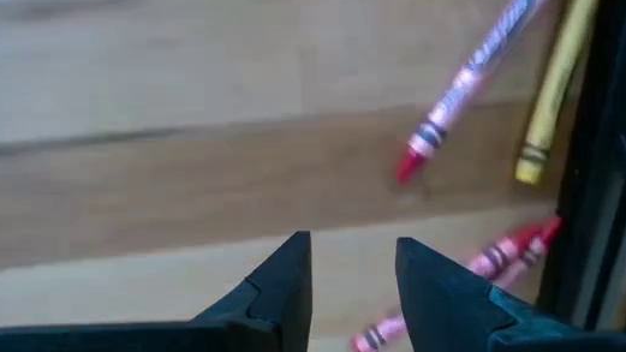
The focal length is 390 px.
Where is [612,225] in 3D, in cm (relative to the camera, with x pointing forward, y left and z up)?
(14.2, -11.3, -1.9)

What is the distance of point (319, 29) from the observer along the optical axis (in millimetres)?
118

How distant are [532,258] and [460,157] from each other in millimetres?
61

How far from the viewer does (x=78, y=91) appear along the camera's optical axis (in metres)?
0.117

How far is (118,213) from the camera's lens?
0.133 metres

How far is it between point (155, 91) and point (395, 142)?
79 millimetres

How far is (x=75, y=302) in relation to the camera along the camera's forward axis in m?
0.144

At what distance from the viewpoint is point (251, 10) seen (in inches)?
4.49

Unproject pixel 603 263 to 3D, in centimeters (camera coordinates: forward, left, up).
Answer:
(15.1, -11.7, -3.5)

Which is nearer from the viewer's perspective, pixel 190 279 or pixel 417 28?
pixel 417 28

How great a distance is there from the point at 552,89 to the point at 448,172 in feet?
0.146

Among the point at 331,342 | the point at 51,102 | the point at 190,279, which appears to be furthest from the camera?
the point at 331,342

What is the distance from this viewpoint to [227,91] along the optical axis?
0.122 metres

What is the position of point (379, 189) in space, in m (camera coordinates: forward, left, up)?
(0.142, -0.024, -0.005)

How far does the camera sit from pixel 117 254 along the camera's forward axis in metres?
0.139

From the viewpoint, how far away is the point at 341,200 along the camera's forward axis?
141mm

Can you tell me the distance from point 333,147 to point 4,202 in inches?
4.23

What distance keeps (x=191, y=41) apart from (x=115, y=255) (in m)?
0.079

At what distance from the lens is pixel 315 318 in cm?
16.1

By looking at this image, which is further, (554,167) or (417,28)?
(554,167)

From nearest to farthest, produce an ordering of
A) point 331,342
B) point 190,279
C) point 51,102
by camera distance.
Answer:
point 51,102
point 190,279
point 331,342

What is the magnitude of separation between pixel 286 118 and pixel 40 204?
0.279 feet

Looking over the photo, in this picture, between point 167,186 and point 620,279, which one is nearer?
point 167,186
